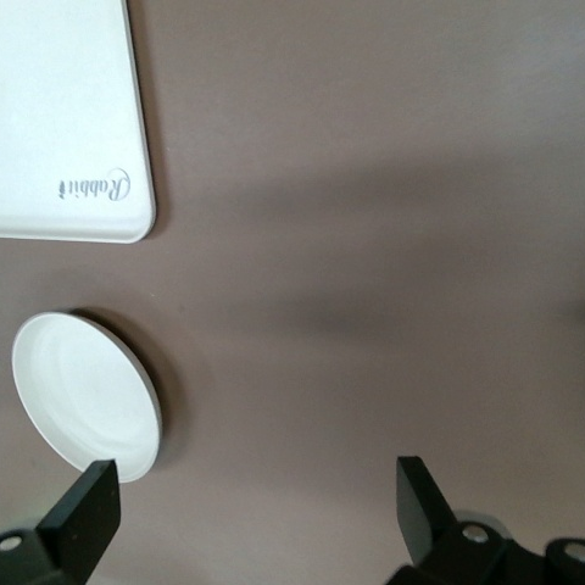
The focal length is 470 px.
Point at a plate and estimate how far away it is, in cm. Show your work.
Location: (85, 393)
Endpoints: (30, 319), (145, 472)
Apparent span = sqrt((145 - 30)**2 + (472 - 319)**2) = 191 px
Physical span ~ 19.7 cm
Distance from the camera = focal length * physical span / apparent span = 470 * 19.7 / 191 = 48.5 cm
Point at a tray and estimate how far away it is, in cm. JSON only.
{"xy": [32, 116], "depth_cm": 41.5}
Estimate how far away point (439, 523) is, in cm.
11.3
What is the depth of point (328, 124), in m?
0.317
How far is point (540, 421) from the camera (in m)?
0.323
